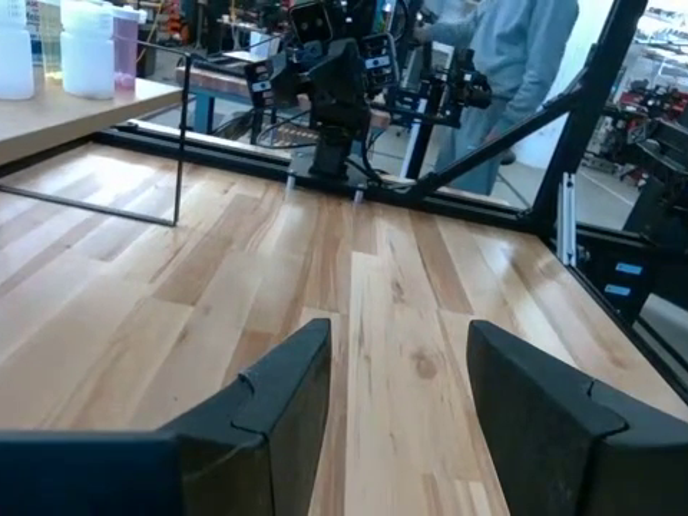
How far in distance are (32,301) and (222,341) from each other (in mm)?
146

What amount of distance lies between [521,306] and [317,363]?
48.3 cm

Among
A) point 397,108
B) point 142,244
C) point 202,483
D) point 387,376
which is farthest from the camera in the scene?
point 397,108

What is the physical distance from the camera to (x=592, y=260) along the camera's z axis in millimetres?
772

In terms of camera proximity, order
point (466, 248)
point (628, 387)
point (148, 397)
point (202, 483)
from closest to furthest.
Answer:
point (202, 483) < point (148, 397) < point (628, 387) < point (466, 248)

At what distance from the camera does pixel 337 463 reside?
0.282 m

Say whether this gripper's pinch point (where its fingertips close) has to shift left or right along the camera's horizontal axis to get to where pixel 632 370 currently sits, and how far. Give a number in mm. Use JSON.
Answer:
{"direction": "right", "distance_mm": 271}

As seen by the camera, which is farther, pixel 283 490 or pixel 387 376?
pixel 387 376

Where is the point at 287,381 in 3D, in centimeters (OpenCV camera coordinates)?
(-0.9, 1.9, 7.3)

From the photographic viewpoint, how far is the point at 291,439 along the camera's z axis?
0.224 ft

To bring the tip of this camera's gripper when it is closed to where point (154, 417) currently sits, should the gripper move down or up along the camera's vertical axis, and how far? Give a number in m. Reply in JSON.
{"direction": "down", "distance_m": 0.077}

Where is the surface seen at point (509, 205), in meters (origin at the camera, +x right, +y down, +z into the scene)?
(0.294, -0.093, 0.810)

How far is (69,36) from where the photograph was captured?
32.8 cm

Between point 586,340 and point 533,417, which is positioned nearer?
point 533,417

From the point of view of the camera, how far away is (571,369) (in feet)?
0.254

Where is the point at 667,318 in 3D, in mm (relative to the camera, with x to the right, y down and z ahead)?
(1921, 361, 2643)

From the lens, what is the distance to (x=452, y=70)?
54.5 centimetres

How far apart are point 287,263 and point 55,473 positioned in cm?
46.7

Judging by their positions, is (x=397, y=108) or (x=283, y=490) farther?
(x=397, y=108)

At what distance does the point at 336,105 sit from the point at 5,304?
1.619 feet

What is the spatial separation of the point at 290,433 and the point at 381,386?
11.69 inches

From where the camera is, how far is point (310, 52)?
0.596 m

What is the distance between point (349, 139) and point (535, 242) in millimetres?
338

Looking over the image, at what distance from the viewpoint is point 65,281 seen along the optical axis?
39.2 centimetres

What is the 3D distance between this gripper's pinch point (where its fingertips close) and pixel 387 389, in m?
0.255

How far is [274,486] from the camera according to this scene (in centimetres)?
6.0

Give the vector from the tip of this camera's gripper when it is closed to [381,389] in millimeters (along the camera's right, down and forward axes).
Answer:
(14, 79, 240)
